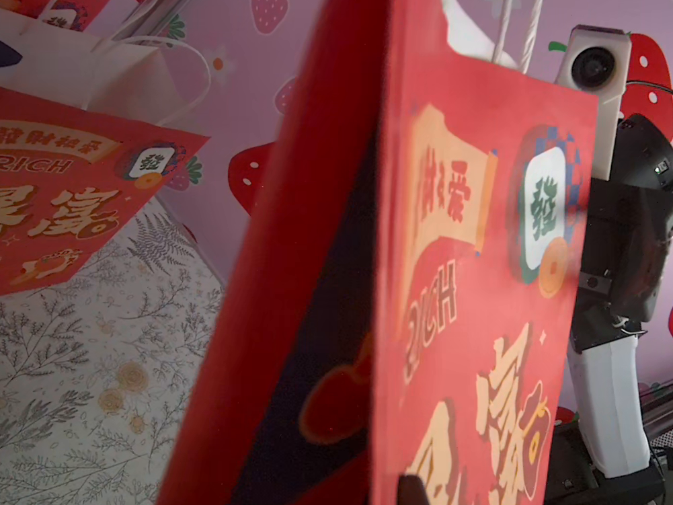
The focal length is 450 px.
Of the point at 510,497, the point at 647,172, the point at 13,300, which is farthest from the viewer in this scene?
the point at 13,300

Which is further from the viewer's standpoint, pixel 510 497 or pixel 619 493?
pixel 619 493

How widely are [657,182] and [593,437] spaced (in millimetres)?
249

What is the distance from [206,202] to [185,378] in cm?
31.5

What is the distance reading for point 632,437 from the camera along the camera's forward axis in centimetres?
40.0

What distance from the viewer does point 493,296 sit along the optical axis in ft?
0.44

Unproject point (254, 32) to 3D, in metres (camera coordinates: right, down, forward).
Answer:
(-0.128, -0.337, 0.754)

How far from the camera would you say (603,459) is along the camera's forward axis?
0.42 meters

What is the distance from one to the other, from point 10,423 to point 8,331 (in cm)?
9.2

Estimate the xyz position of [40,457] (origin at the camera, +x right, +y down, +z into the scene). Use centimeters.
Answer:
(-27.2, 17.9, 48.5)

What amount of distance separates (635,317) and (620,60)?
0.14 meters

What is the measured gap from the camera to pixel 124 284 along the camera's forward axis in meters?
0.67

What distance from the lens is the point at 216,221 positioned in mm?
858

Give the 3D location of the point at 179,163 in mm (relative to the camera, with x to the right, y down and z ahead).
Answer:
(-157, -87, 496)

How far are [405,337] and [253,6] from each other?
0.78 meters

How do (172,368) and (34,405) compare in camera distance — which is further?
(172,368)

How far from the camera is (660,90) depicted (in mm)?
561

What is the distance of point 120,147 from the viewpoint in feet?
1.40

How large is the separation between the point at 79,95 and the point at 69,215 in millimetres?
139

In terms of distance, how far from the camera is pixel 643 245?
230 mm

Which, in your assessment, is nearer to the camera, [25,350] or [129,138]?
[129,138]

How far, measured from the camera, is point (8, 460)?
1.532ft

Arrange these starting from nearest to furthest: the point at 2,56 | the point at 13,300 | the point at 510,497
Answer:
the point at 510,497
the point at 2,56
the point at 13,300
